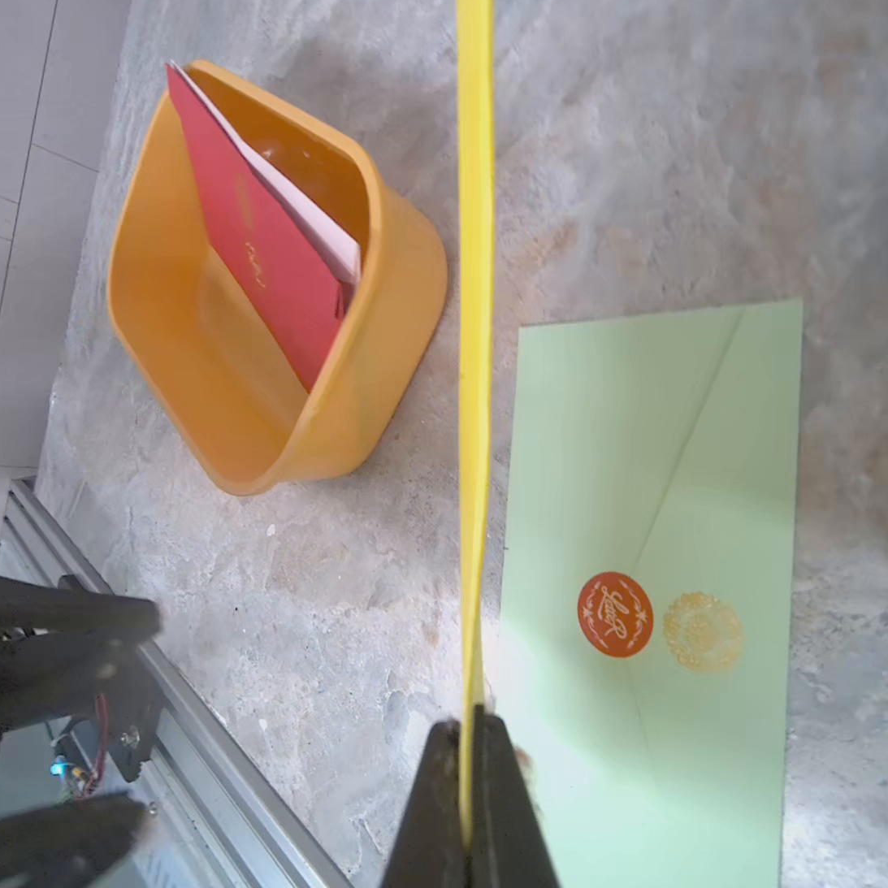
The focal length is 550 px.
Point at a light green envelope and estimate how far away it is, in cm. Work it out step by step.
Position in the image: (656, 415)
Endpoints: (503, 586), (788, 598)
Size in the image = √((788 - 503)² + (598 - 586)²) = 285 px
Real size ≈ 11.1 cm
Distance = focal length × real size / size in the image = 550 × 11.1 / 285 = 21.4 cm
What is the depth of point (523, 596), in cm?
24.1
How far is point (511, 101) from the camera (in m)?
0.267
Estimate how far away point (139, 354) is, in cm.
34.4
